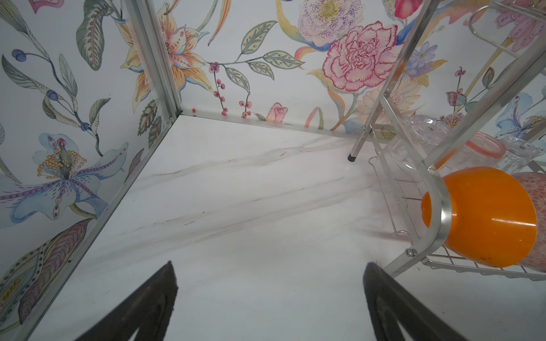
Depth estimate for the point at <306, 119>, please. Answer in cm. 51.8 centimetres
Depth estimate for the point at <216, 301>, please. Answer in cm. 24.7 centimetres
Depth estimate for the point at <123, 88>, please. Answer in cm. 36.7 centimetres
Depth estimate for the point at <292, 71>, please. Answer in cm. 44.1 centimetres
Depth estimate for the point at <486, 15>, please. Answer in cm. 35.0 centimetres
